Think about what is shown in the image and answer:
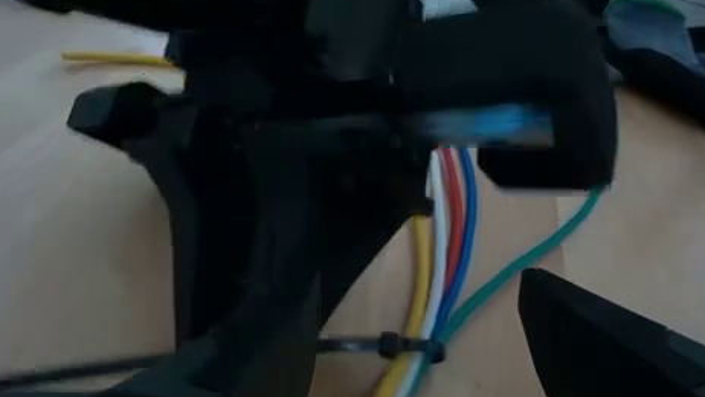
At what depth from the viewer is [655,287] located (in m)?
0.233

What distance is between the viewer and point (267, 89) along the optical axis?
0.464ft

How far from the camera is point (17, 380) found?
0.495 ft

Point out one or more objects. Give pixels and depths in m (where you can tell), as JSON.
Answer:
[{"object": "cables", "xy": [441, 258]}, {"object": "black ziptie", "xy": [385, 344], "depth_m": 0.177}]

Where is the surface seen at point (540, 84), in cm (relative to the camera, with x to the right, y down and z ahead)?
(4.2, -2.5, 10.7)

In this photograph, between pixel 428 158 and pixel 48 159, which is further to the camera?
pixel 48 159

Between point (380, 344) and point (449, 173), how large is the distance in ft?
0.382

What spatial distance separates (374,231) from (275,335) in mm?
65

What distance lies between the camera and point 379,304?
19.6 centimetres

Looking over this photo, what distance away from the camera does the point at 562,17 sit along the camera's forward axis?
108 millimetres

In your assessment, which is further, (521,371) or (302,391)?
(521,371)

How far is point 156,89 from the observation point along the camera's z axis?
0.607 feet

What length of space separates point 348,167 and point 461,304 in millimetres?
105

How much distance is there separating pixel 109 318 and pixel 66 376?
22 mm

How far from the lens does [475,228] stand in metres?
0.241

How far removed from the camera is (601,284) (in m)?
0.228

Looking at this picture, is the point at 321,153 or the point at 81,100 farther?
the point at 81,100

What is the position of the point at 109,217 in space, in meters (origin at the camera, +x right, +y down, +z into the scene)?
(-0.098, 0.008, 0.205)
